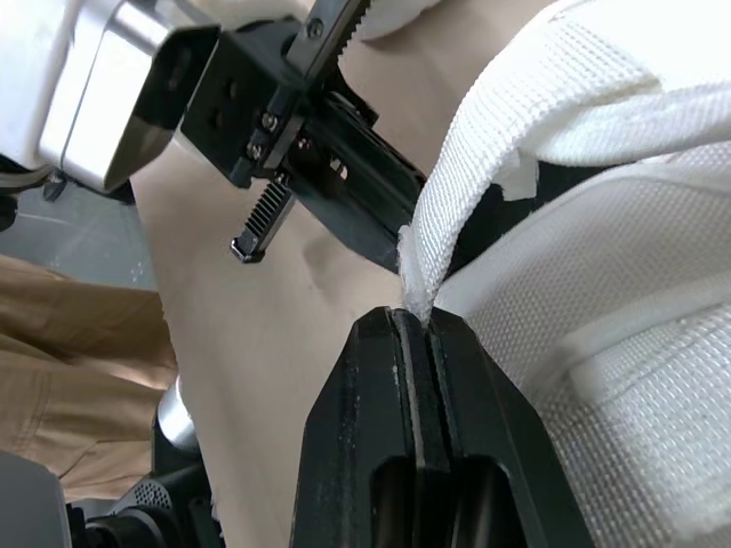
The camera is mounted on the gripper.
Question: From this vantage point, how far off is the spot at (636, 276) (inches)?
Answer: The depth is 3.3 in.

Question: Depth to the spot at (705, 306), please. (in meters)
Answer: It's about 0.070 m away.

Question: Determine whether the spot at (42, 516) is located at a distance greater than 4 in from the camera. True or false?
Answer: True

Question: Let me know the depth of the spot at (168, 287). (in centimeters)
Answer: 24.7 cm or so.

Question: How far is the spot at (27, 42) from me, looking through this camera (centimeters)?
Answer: Roughly 8.7 cm.

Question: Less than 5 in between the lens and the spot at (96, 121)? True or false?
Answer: True

